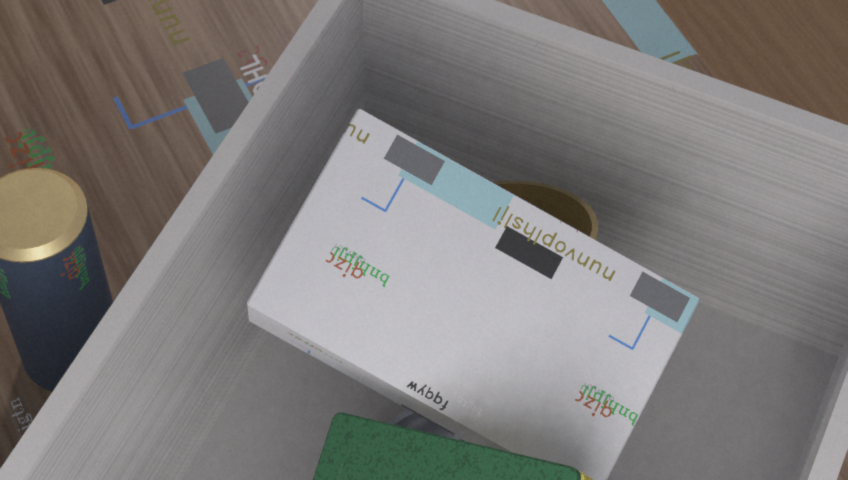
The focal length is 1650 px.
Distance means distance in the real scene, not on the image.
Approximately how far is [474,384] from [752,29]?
148.2cm

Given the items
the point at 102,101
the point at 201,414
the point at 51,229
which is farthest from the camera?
the point at 102,101

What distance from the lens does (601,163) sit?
837 millimetres

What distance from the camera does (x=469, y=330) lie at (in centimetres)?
68.2

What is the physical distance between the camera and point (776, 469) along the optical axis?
0.839m

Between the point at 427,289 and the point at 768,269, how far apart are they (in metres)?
0.238

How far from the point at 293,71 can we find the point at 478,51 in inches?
3.92

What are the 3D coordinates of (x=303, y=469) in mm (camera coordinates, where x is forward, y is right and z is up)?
(835, -61, -116)

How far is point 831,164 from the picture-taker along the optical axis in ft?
2.499

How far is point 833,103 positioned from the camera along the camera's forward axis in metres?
2.006

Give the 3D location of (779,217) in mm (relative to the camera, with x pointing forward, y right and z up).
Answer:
(808, 174, 11)

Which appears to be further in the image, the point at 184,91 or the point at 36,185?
the point at 184,91

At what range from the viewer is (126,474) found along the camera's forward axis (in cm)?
75.4

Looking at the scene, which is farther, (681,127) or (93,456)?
(681,127)

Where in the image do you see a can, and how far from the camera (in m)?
(49, 271), 0.762 m

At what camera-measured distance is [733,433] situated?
85.1cm

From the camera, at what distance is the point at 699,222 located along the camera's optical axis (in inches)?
33.03

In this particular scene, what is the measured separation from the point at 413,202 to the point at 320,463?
11.4cm
